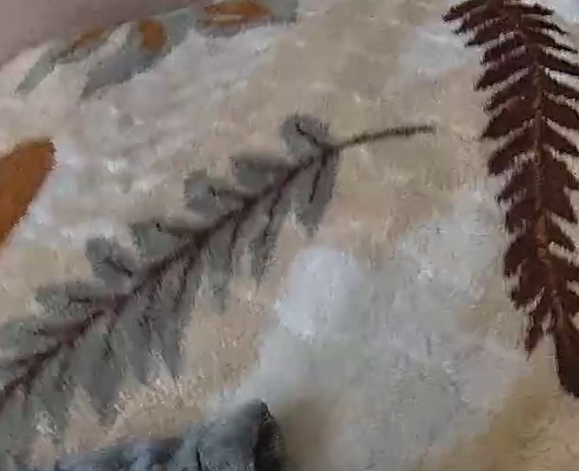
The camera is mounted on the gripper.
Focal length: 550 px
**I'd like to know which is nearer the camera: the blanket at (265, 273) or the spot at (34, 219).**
the blanket at (265, 273)

